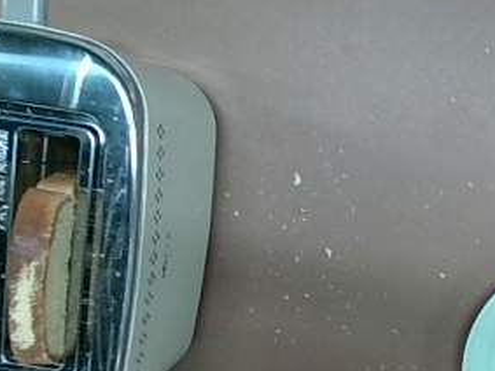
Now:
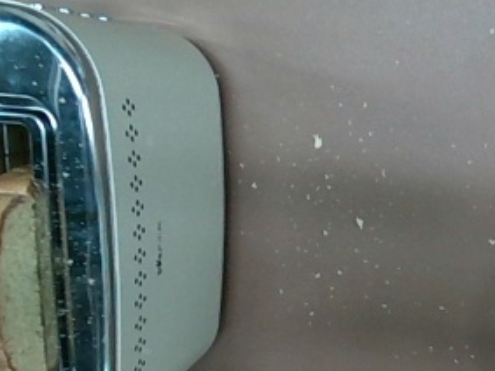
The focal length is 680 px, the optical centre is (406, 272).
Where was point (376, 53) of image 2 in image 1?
[355, 108]
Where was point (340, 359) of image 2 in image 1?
out of view
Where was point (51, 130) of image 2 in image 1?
[100, 143]
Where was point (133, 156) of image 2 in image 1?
[159, 172]
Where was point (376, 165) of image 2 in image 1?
[347, 203]
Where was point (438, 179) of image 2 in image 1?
[399, 218]
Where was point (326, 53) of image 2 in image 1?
[311, 104]
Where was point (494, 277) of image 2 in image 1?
[442, 306]
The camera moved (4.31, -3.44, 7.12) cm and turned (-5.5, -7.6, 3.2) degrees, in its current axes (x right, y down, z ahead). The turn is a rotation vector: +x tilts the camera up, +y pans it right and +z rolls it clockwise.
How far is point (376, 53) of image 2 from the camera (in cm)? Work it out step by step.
Same point in image 1: (355, 108)
Lens distortion: small
Corrected for the turn = (355, 108) rotated by (5.5, 7.6, -3.2) degrees = (434, 38)
Parallax in x = 434 - 376 = 58 px
Pixels from centre = 434 - 406 = 28 px
Depth = (focal length * move right - pixels from centre * move ahead) / parallax = (680 * 4.31 - 28 * 7.12) / 58 = (2930.8 - 199.36) / 58 = 2731.44 / 58 = 47.1 cm
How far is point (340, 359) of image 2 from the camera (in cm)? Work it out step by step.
Same point in image 1: out of view, so can't triangulate
Depth by eye: about 53.4 cm
